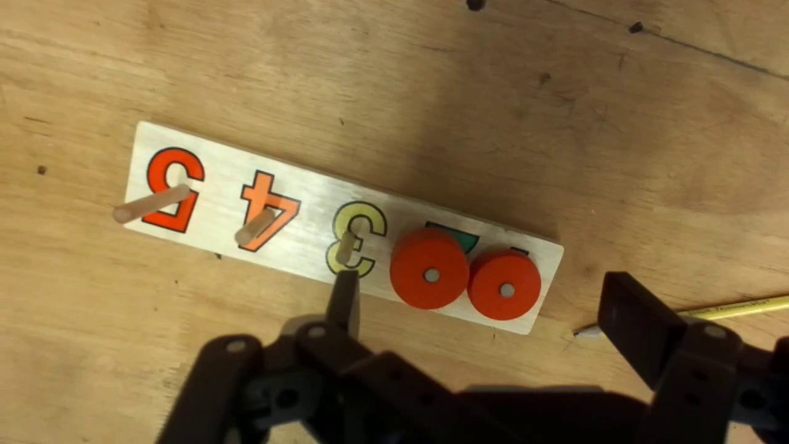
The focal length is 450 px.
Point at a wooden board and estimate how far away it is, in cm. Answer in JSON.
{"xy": [312, 216], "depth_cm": 22.2}
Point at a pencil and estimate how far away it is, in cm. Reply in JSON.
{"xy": [739, 307], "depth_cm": 24.4}
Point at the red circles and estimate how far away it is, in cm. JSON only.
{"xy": [415, 275], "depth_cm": 20.5}
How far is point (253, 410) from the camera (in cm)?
10.8
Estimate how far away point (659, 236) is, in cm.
23.9
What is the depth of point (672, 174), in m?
0.23
